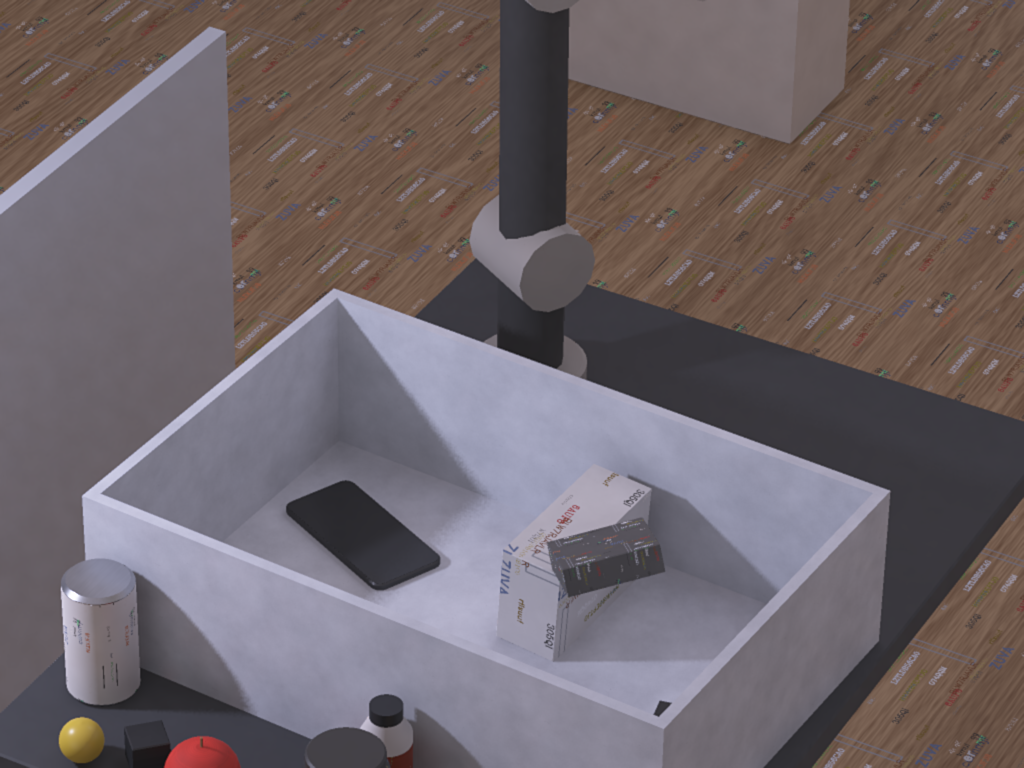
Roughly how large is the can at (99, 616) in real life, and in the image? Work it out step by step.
Real size ≈ 13.3 cm
Opposite edges: (96, 559), (105, 705)
Size in pixels = sqrt((105 - 96)^2 + (705 - 559)^2) = 146 px
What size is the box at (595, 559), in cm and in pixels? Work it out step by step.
Real size ≈ 9.5 cm
Opposite edges: (553, 570), (658, 543)
Size in pixels = sqrt((658 - 553)^2 + (570 - 543)^2) = 108 px
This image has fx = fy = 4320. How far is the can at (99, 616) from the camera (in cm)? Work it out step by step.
Distance from the camera = focal length * real size / size in pixels = 4320 * 13.3 / 146 = 393.5 cm
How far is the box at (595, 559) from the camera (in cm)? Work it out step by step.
Distance from the camera = focal length * real size / size in pixels = 4320 * 9.5 / 108 = 380.0 cm
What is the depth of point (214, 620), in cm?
383.1
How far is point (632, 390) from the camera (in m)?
4.291
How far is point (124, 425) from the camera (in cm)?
459.1
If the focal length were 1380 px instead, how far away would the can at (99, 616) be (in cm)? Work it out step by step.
Distance from the camera = focal length * real size / size in pixels = 1380 * 13.3 / 146 = 125.7 cm
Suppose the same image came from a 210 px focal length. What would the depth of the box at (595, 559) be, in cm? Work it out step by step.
Distance from the camera = focal length * real size / size in pixels = 210 * 9.5 / 108 = 18.5 cm
